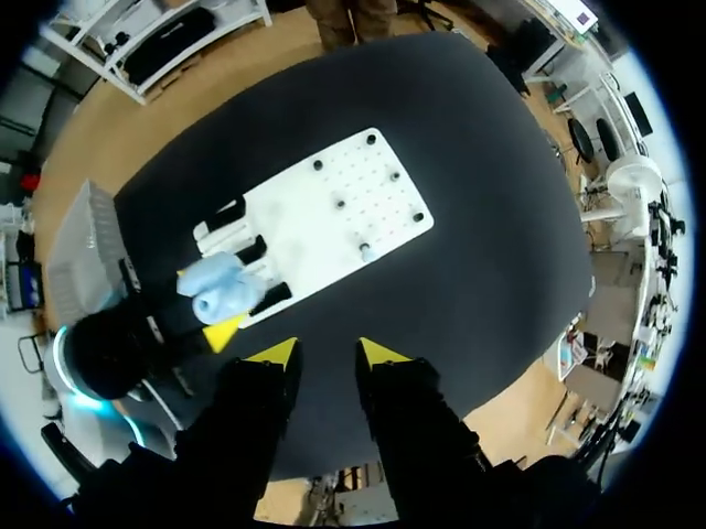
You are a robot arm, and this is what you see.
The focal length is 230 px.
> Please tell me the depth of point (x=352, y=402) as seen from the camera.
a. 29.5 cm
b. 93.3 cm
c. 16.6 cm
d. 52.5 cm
a.
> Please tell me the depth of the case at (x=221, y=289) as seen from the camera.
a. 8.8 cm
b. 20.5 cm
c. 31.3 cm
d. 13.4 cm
d.
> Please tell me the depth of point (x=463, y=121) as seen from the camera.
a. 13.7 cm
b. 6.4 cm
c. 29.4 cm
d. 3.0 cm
c.
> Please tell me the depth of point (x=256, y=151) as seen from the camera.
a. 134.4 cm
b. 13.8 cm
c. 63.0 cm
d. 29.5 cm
d.
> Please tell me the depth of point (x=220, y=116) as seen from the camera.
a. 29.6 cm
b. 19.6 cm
a.
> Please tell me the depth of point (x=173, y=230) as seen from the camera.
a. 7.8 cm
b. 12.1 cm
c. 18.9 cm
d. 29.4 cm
d.
